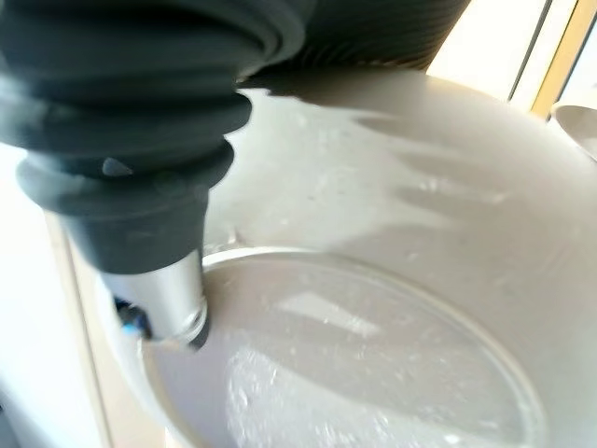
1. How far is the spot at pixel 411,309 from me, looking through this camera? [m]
I'd estimate 0.096 meters.
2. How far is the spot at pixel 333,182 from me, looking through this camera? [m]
I'd estimate 0.118 meters.
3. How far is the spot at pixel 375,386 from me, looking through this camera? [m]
I'd estimate 0.119 meters.
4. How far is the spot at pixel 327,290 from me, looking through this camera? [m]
I'd estimate 0.106 meters.
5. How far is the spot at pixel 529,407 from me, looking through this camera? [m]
I'd estimate 0.095 meters.
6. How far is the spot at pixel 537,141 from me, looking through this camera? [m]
I'd estimate 0.129 meters.
